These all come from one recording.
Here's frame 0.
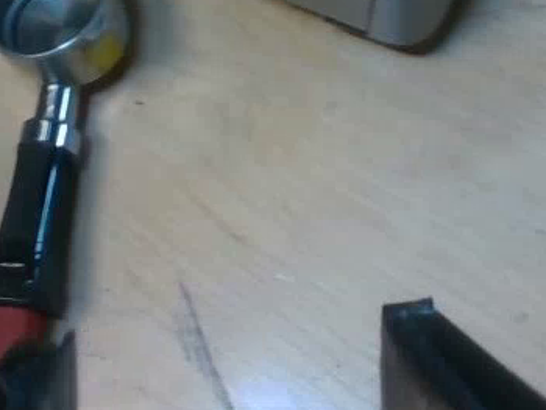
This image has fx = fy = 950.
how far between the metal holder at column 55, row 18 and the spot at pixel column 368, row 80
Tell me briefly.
Close to 140 millimetres.
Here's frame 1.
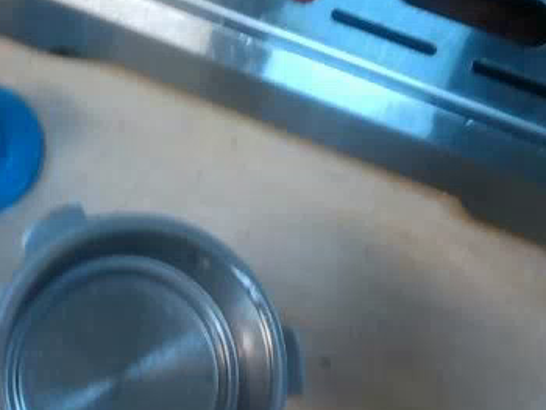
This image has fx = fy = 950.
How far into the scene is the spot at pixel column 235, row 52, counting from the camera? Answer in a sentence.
The spot at pixel column 235, row 52 sits about 315 millimetres away.
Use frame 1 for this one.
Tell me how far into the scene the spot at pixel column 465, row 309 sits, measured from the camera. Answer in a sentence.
The depth is 354 millimetres.
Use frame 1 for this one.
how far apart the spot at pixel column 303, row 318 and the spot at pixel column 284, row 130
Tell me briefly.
About 69 millimetres.
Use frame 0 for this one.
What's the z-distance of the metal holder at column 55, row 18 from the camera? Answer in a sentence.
The depth is 414 millimetres.
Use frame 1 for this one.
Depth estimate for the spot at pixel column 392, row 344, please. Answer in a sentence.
Its depth is about 349 millimetres.
